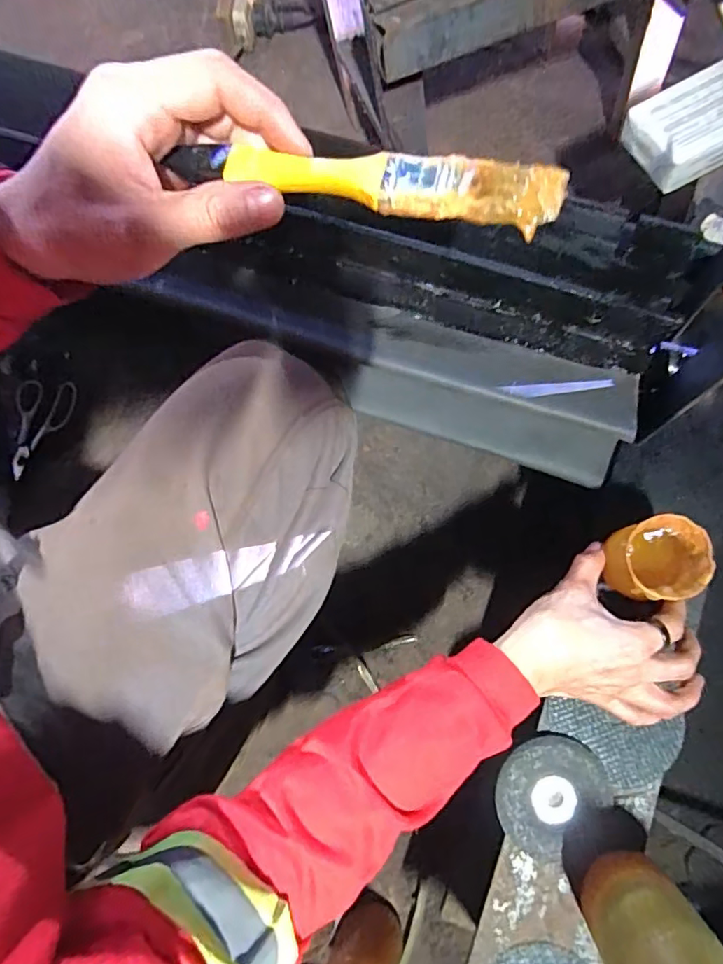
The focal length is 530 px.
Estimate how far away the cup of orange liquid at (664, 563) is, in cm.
39.3
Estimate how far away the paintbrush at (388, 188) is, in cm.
22.4
